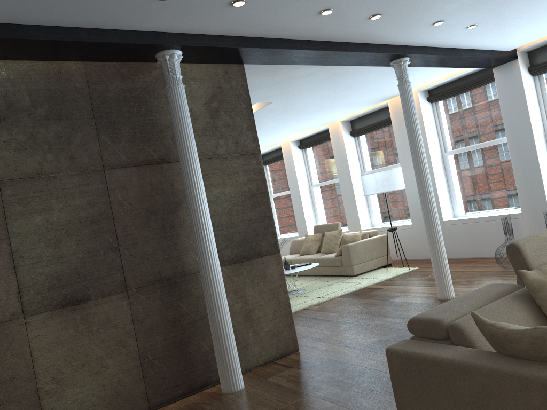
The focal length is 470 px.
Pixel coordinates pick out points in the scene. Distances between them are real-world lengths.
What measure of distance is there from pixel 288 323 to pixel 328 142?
272 inches

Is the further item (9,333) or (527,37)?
(527,37)

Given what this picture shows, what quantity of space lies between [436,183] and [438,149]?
0.64 metres

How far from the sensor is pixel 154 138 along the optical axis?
413 centimetres

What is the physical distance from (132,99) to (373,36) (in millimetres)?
2556

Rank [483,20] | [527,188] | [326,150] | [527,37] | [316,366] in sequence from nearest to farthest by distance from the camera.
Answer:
[316,366]
[483,20]
[527,37]
[527,188]
[326,150]

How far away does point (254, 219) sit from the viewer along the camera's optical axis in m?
4.58

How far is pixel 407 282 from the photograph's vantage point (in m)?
7.01

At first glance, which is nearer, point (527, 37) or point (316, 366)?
point (316, 366)

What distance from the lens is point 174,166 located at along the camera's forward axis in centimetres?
419

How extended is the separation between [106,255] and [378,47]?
3.57 metres

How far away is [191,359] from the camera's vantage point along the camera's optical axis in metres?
4.07

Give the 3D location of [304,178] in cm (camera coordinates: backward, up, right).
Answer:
(-1164, 66, 75)

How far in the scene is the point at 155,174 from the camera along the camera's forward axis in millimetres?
4089

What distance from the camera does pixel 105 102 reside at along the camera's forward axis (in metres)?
3.93

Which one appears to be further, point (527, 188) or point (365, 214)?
point (365, 214)

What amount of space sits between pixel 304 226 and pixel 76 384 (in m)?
8.35

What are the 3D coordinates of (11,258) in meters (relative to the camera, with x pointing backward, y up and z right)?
(-3.42, -0.39, -1.89)

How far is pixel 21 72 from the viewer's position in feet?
11.8

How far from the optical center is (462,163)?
8174 millimetres

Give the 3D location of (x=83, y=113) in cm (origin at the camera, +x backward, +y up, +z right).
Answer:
(-382, 73, -153)

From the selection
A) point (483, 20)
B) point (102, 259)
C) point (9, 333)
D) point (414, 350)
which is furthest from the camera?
point (483, 20)

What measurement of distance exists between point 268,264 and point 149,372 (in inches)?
57.0
